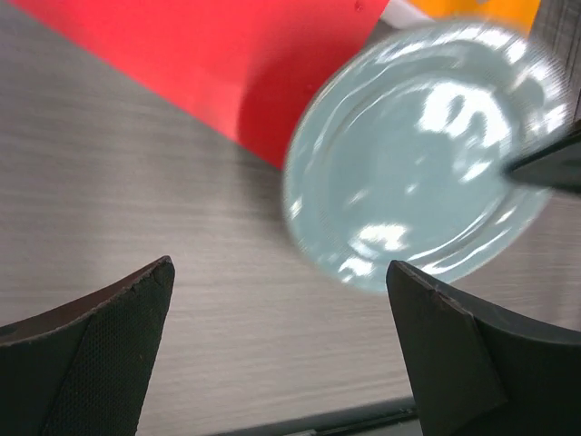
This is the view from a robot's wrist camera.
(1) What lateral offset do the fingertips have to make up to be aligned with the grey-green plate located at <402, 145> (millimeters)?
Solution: right 86 mm
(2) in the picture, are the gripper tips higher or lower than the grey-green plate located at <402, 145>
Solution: lower
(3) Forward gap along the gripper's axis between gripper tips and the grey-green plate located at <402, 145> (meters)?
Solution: 0.128 m
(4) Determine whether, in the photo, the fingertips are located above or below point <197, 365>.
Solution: above
